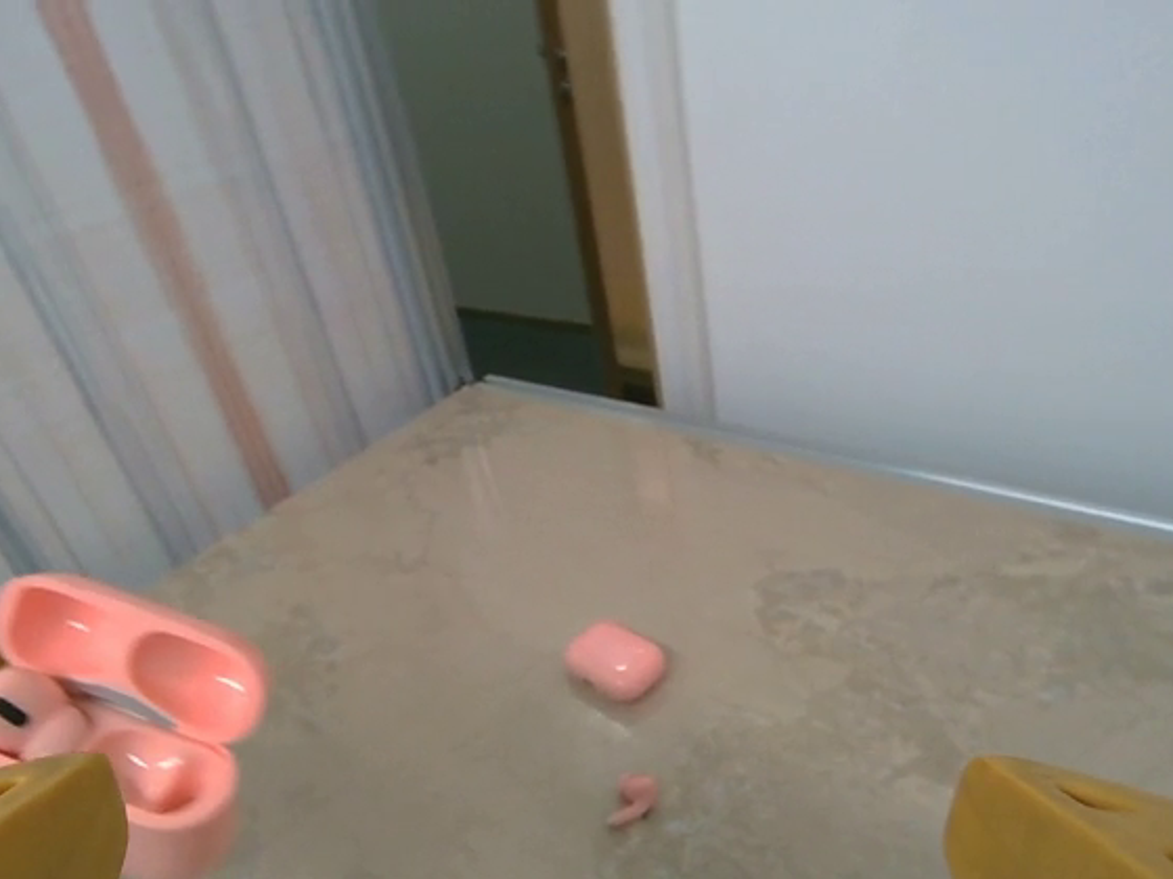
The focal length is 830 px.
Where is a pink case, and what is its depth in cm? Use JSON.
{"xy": [74, 628], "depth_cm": 17.0}
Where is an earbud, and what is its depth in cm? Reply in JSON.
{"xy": [21, 712], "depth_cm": 15.8}
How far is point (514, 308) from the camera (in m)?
2.937
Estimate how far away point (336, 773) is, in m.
0.491
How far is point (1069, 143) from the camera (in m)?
0.516
